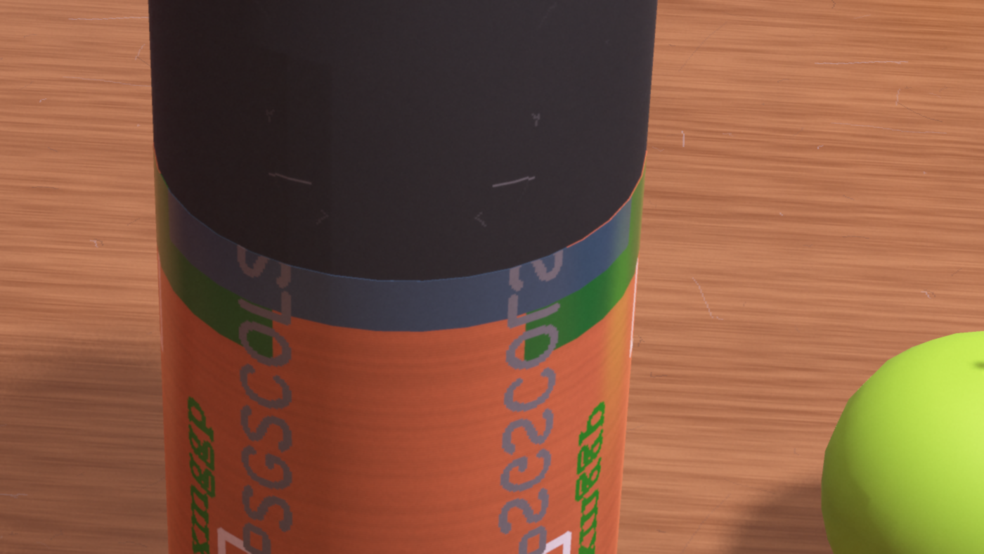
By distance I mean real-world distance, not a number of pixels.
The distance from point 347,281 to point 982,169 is 33 centimetres.
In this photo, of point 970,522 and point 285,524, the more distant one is point 970,522.
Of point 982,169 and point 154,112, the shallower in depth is point 154,112.
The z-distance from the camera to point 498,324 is 45 centimetres.
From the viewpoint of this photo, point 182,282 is 46 centimetres away.
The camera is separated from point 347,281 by 44 centimetres.
